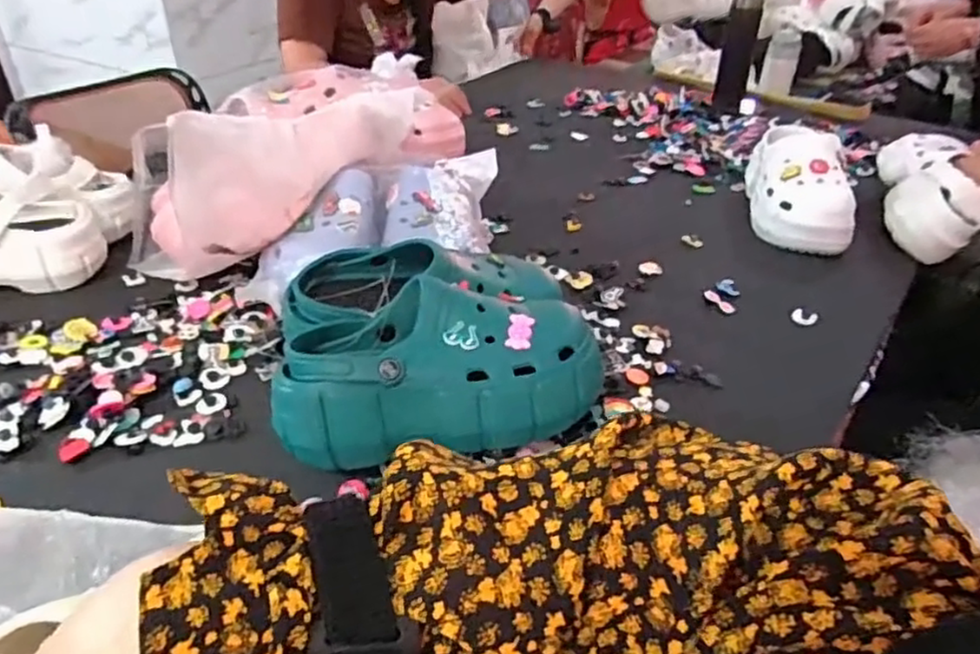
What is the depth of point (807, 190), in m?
0.92
